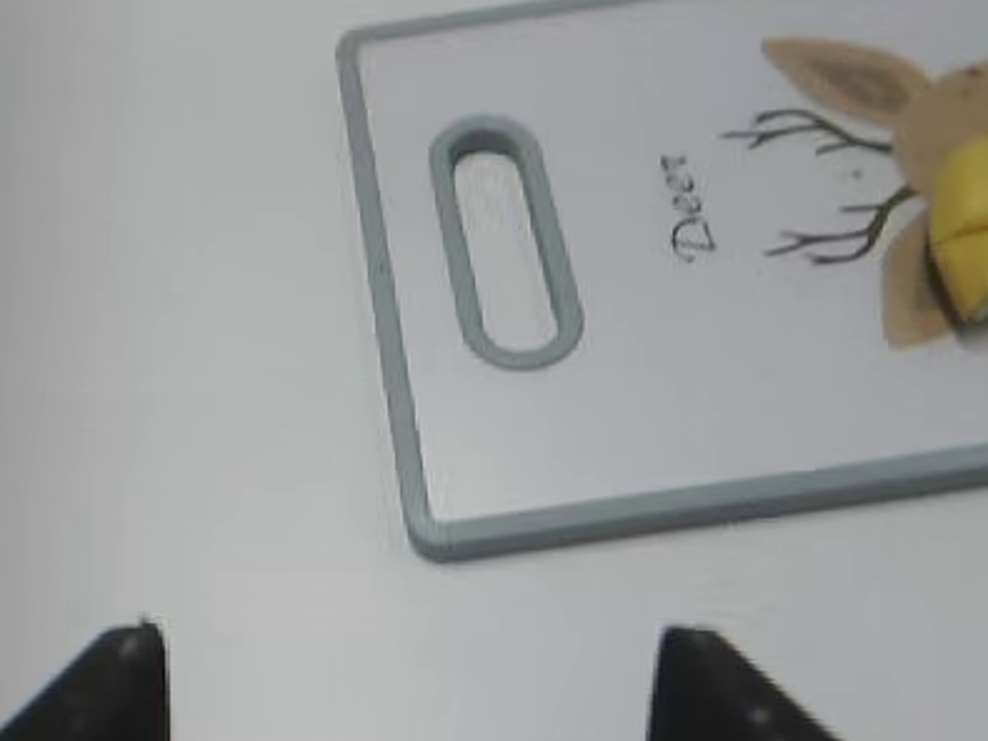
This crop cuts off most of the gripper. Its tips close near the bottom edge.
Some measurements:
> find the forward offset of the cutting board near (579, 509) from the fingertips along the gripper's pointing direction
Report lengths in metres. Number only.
0.223
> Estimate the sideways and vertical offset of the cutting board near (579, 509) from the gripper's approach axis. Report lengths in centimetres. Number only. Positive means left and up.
(-5.4, -8.6)
